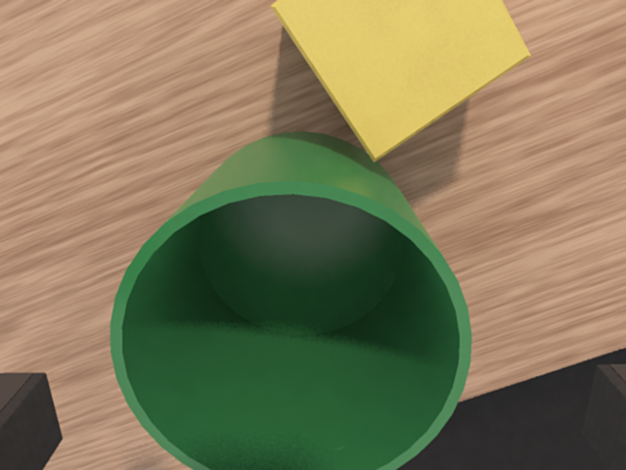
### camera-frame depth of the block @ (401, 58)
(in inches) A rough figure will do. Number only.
5

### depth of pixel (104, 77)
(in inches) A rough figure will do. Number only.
7

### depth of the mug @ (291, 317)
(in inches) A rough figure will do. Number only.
8

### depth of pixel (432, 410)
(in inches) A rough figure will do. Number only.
5

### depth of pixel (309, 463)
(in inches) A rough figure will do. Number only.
6

